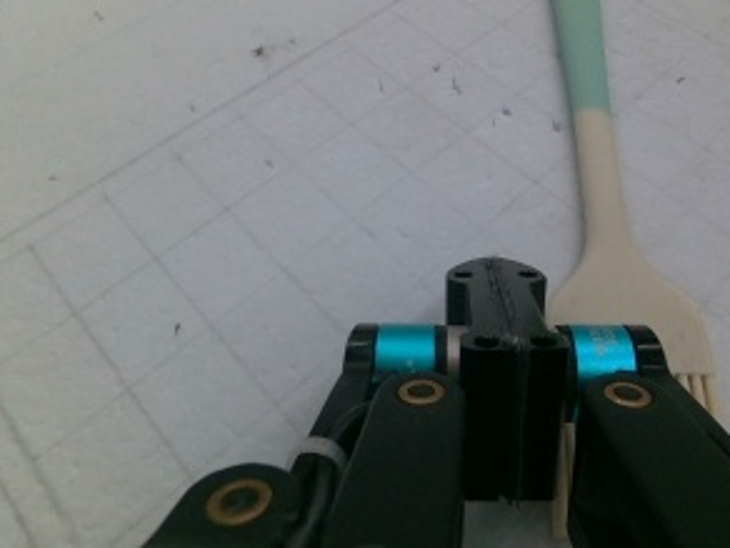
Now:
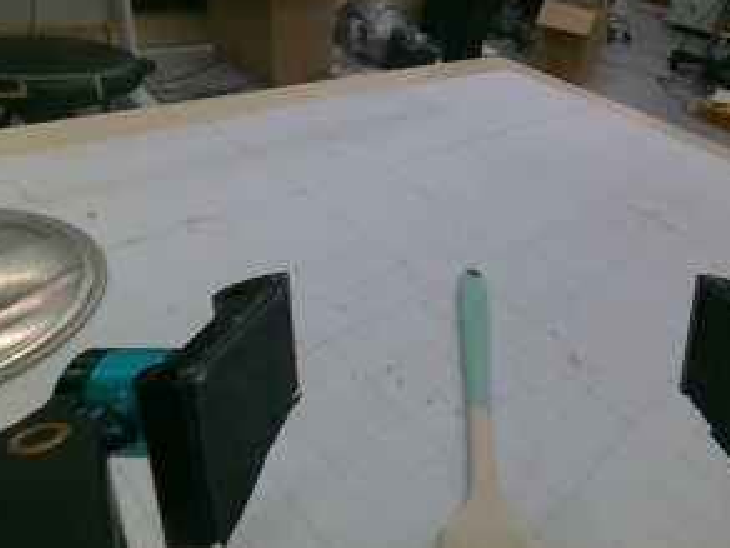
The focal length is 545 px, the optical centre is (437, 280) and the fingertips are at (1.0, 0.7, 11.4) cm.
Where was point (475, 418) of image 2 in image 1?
[586, 129]
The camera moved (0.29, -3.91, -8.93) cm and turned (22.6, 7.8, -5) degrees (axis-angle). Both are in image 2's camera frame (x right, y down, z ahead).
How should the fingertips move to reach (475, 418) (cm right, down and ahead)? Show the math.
In image 1: (586, 129)
Lens distortion: small
Corrected for the turn = (586, 129) rotated by (-22.6, -7.8, 5) degrees = (508, 359)
Shift in y = 359 - 418 = -59 px
Pixels from centre = 359 - 280 = 79 px
Depth = (focal length × move down - pixels from centre × move ahead) / shift = (545 × (-3.91) - 79 × (-8.93)) / (-59) = (-2130.95 - (-705.47)) / (-59) = -1425.48 / (-59) = 24.2 cm
Right of the camera = (x - centre x) × depth / focal length = (475 - 437) × 24.2 / 545 = 1.7 cm
Down from the camera = (y - centre y) × depth / focal length = (418 - 280) × 24.2 / 545 = 6.1 cm
From the fingertips = (right, down, depth) - fingertips = (1.7, 6.1, 24.2) - (1.0, 0.7, 11.4) = (0.7, 5.4, 12.8) cm
Between the fingers? no
